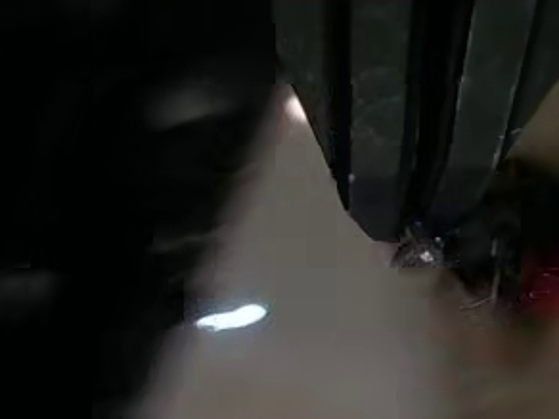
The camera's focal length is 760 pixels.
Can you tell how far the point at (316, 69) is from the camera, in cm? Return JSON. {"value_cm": 7.9}
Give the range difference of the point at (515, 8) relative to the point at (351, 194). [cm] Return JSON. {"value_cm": -2.2}
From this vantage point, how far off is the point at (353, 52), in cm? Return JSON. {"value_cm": 7.6}
